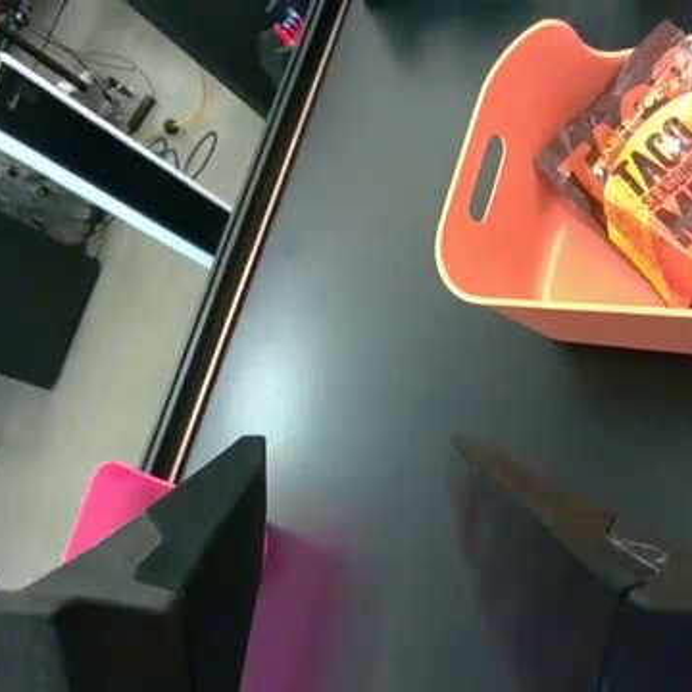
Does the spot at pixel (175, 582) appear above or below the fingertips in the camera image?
below

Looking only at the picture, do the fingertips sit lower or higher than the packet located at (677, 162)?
lower

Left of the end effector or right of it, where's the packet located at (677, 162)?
right

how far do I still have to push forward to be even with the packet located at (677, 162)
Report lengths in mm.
about 181 mm

